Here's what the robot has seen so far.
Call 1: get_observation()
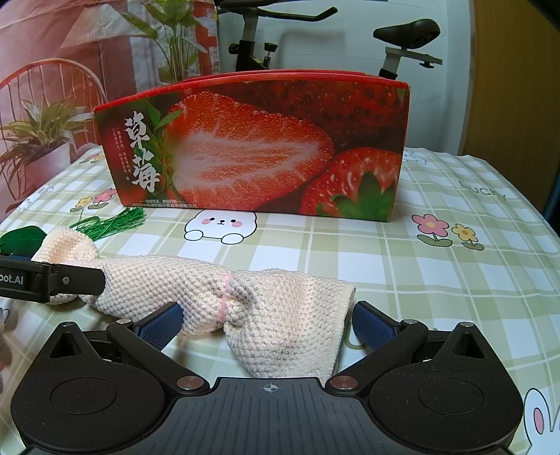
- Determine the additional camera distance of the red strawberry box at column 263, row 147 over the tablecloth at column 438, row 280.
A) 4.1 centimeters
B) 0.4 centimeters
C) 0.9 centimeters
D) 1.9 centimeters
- A
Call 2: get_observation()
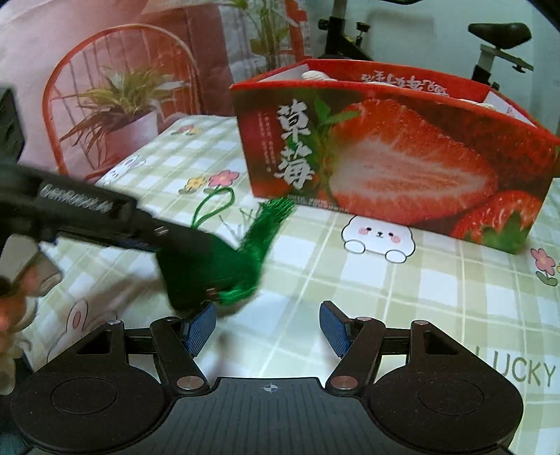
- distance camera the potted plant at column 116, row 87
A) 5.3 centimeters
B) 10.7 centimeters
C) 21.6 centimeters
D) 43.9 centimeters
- D
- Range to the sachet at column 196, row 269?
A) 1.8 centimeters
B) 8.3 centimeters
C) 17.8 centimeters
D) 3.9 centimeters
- C
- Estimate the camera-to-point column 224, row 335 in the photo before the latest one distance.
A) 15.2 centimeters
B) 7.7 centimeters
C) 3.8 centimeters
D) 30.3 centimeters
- A
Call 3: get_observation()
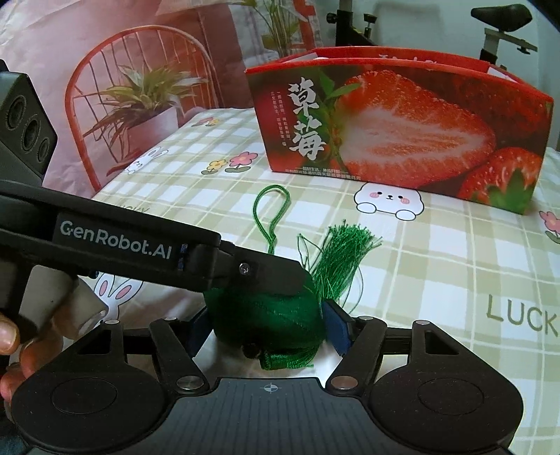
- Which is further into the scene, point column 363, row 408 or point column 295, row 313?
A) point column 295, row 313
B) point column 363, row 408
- A
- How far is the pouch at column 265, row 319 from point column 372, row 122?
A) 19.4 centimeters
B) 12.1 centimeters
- A
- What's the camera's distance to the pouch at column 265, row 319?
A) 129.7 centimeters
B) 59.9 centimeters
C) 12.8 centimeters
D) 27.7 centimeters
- C
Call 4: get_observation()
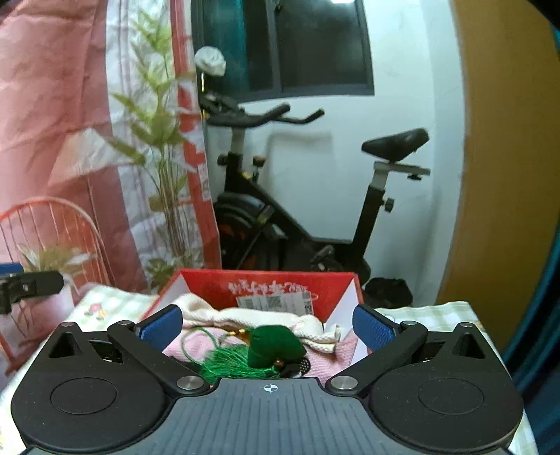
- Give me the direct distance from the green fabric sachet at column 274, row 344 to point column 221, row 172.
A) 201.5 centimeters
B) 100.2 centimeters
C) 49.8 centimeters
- B
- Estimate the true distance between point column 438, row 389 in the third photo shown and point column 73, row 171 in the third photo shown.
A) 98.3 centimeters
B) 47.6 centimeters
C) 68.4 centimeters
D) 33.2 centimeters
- C
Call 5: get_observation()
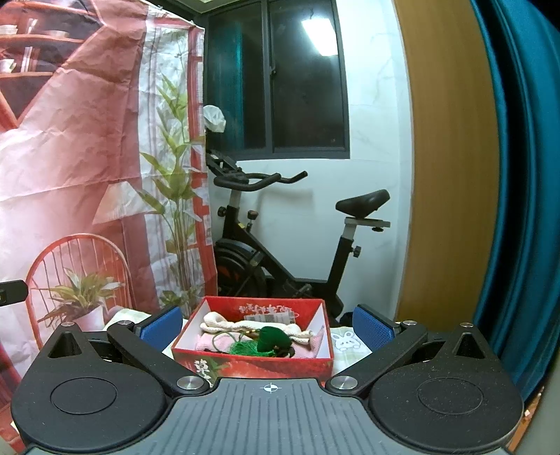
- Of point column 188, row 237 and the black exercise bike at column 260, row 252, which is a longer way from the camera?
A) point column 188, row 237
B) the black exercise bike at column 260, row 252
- B
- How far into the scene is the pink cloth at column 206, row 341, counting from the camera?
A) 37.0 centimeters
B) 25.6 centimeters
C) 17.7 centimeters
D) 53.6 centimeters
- D
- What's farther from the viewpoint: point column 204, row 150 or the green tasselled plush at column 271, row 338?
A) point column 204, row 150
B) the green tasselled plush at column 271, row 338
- A
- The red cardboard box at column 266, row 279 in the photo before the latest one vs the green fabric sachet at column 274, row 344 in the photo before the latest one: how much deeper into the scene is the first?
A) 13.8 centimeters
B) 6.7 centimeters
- A
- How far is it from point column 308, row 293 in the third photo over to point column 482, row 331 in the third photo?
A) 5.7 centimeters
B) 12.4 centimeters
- B
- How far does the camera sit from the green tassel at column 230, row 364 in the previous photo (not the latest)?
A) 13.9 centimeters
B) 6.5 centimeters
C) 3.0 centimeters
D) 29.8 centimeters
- D
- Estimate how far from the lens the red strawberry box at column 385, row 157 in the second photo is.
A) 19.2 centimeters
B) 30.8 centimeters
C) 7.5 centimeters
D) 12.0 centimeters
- A
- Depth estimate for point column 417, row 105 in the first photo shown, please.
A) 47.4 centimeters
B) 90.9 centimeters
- B
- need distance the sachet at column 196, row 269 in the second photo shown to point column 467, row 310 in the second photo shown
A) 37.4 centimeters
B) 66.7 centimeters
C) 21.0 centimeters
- C
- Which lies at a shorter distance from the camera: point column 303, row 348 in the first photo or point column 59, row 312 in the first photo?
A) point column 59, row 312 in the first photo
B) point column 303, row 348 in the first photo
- B
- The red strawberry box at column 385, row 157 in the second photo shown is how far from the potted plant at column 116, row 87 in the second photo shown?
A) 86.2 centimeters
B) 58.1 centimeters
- B
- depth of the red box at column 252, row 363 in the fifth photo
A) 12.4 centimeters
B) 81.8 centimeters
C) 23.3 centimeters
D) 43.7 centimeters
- D
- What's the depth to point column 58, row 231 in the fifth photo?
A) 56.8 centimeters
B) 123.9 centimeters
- A
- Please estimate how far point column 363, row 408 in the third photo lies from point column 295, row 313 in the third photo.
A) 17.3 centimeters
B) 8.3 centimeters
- B
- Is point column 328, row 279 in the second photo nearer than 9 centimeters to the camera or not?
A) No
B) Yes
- A
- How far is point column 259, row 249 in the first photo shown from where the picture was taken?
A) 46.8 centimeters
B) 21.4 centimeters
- B
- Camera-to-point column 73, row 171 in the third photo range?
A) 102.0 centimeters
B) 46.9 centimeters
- B
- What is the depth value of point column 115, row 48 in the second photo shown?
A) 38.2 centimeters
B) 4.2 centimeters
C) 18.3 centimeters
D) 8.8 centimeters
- A
